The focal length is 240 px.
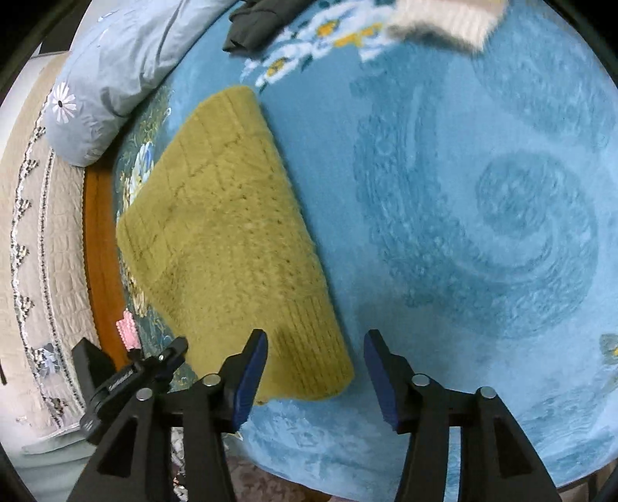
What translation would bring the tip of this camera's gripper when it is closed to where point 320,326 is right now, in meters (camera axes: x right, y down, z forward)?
(0.003, 0.000, 0.021)

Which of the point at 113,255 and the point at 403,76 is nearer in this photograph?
the point at 403,76

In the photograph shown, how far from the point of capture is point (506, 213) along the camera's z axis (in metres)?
0.099

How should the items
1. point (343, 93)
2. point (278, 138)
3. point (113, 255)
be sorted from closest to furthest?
point (343, 93) → point (278, 138) → point (113, 255)

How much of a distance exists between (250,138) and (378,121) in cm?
9.2

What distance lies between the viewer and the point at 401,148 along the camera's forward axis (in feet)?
0.414

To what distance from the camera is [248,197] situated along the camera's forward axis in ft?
0.513

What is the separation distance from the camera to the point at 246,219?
0.520ft

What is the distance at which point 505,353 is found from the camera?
10.4 centimetres

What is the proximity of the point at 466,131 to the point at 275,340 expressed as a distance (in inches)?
7.19

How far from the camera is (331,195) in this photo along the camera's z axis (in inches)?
6.26

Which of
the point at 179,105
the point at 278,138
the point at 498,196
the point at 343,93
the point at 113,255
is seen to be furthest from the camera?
the point at 113,255

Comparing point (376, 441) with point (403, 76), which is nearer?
point (403, 76)

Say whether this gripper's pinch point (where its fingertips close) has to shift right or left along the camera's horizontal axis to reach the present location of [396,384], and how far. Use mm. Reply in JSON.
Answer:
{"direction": "right", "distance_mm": 29}

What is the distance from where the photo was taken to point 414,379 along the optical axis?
7.4 cm

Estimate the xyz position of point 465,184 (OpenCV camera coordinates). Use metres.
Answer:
(0.086, -0.048, 0.109)

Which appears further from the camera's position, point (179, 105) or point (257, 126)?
point (179, 105)

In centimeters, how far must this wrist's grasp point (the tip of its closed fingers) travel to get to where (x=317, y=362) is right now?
3.3

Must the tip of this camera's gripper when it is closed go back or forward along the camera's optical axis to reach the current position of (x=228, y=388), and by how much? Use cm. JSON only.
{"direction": "back", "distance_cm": 5.5}

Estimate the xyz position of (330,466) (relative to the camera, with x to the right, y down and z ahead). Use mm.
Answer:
(20, 229, 207)

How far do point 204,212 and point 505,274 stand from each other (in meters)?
0.212

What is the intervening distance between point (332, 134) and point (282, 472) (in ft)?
1.412

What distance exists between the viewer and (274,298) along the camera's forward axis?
6.01 inches

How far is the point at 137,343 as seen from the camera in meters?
0.592

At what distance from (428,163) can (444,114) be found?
0.126ft

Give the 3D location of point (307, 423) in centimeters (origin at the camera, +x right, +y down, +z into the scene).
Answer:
(-0.6, 16.2, 21.3)

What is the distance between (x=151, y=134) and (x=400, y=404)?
22.45 inches
